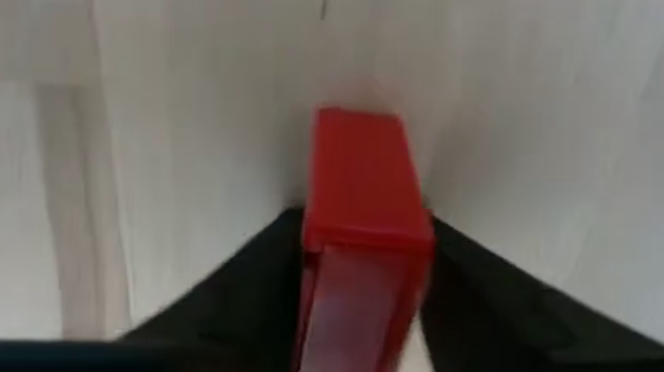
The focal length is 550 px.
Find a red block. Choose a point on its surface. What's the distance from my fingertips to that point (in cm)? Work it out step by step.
Where the fingertips would meet: pixel (355, 235), depth ≈ 11.0 cm
Red block: pixel (354, 251), depth ≈ 7.0 cm
Ahead = object depth - fingertip depth = 7.0 - 11.0 = -4.0 cm
Right of the fingertips ≈ -0.4 cm
Down from the fingertips ≈ -0.5 cm
Distance = √(ahead² + right² + down²) = √((-4.0)² + (-0.4)² + (-0.5)²) = 4.1 cm
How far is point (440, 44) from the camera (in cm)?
8.5
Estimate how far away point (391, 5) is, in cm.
8.3
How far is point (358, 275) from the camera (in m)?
0.07
